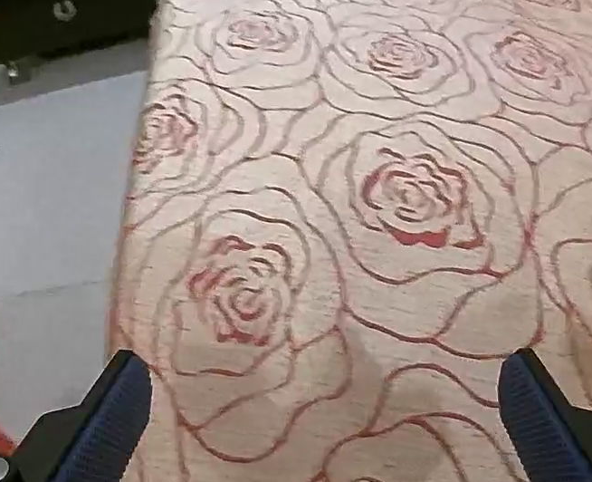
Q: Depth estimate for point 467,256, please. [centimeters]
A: about 24.2 centimeters
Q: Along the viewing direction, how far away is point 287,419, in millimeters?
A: about 200 millimeters
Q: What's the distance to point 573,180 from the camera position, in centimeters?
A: about 26.7 centimeters
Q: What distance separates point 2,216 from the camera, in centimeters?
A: about 95.6 centimeters
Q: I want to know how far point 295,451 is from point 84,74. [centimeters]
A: about 130.2 centimeters
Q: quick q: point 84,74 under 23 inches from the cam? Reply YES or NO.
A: NO
